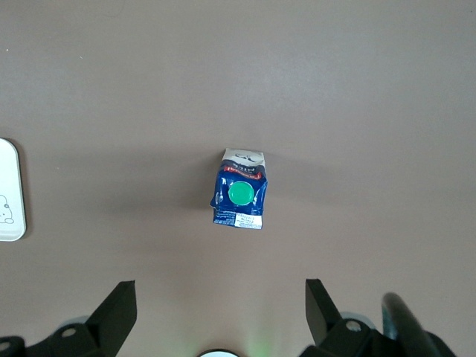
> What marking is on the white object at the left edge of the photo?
A small line-drawn cartoon character
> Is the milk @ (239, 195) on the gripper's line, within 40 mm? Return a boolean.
True
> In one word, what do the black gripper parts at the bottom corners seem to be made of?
Plastic
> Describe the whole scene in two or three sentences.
A small blue and white carton with a green circle on it lies on a plain greyish-beige surface. A white object with rounded corners is partly visible at the left edge, and a bit of another pale, rounded object shows at the bottom. Black gripper fingers reach in from the lower corners.
